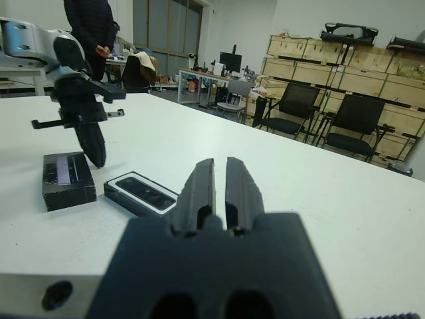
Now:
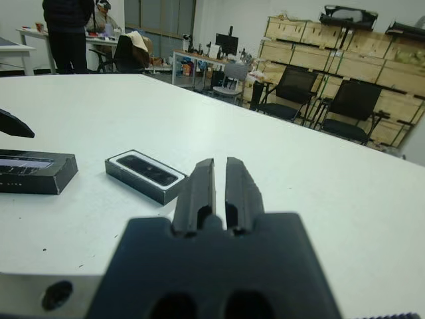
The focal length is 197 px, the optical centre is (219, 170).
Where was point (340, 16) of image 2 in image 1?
[340, 33]
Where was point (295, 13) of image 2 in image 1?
[296, 31]
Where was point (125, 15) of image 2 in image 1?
[134, 36]
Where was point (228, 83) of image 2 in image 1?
[231, 98]
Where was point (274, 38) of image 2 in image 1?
[276, 56]
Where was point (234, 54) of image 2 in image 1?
[238, 71]
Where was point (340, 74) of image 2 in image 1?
[343, 88]
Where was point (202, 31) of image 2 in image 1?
[207, 50]
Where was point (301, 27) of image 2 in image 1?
[303, 44]
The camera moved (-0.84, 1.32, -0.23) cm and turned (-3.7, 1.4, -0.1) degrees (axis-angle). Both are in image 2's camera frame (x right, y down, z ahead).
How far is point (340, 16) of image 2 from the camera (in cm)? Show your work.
Same point in image 1: (340, 33)
Lens distortion: small
Corrected for the turn = (340, 33) rotated by (3.7, -1.4, 0.1) degrees = (339, 16)
Disparity in x = 339 − 340 = -1 px, too small to triangulate
Estimated depth ≈ 212.6 cm
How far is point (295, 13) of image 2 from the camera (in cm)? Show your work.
Same point in image 1: (296, 31)
Lens distortion: small
Corrected for the turn = (296, 31) rotated by (3.7, -1.4, 0.1) degrees = (294, 13)
Disparity in x = 294 − 295 = -1 px, too small to triangulate
Estimated depth ≈ 259.7 cm
